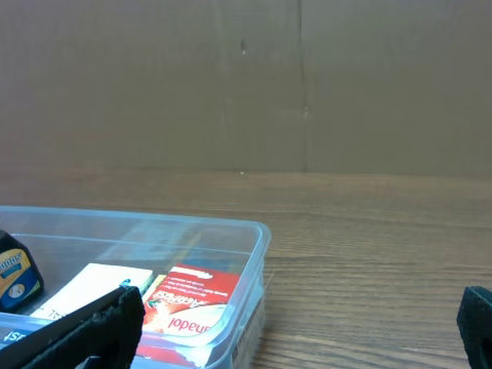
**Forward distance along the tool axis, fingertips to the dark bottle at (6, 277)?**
To be level with the dark bottle at (6, 277), the gripper must still advance 7.4 in.

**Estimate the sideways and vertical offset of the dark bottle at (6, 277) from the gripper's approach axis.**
In the gripper's own frame, pointing the fingers straight at the dark bottle at (6, 277) calls for a shift of 11.5 in left and 6.0 in down.

